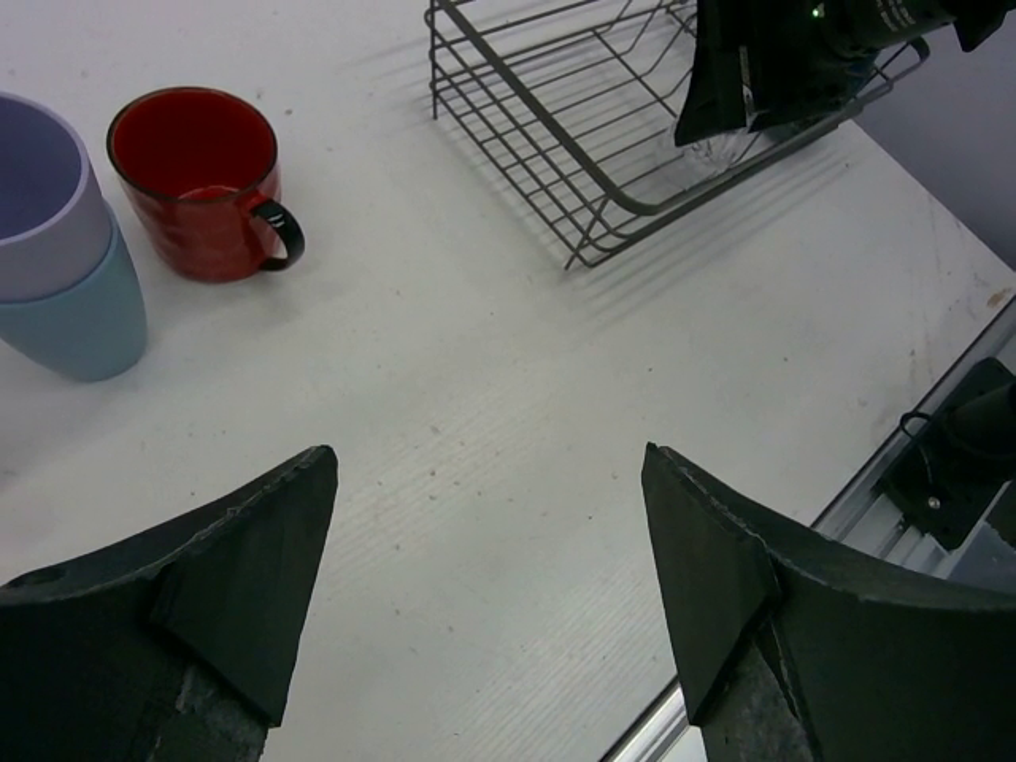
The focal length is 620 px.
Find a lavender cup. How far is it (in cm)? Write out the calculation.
Position in the image: (72, 238)
Endpoints: (57, 116), (57, 292)
Apparent span = 292 - 116 = 176 px
Real span ≈ 7.4 cm
Distance from the camera = focal length × real span / apparent span = 620 × 7.4 / 176 = 26.1 cm
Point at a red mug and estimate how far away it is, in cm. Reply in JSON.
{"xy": [192, 150], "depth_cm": 38.8}
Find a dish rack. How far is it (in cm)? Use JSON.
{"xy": [565, 88], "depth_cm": 57.0}
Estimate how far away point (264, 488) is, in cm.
11.0
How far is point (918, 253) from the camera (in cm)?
60.5
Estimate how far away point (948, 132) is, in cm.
65.0
